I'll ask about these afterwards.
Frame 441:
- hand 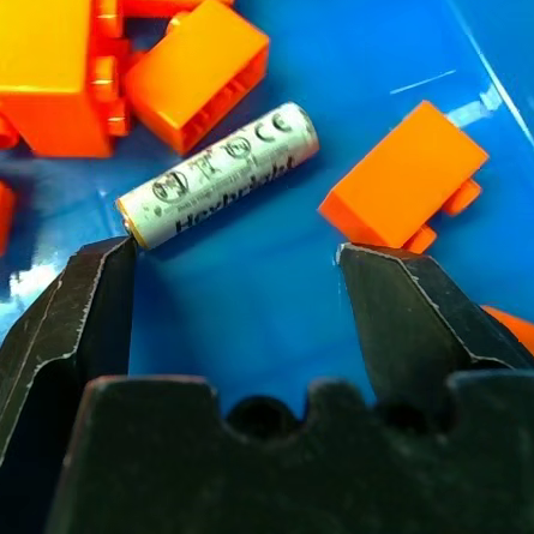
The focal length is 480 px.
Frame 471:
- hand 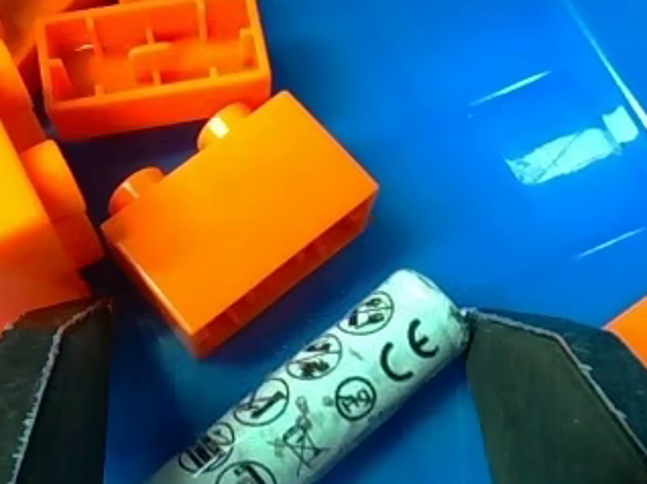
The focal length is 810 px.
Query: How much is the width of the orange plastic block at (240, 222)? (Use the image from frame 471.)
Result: 2.1 cm.
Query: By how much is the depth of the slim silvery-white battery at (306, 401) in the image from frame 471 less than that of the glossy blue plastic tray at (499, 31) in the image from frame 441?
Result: 2.1 cm.
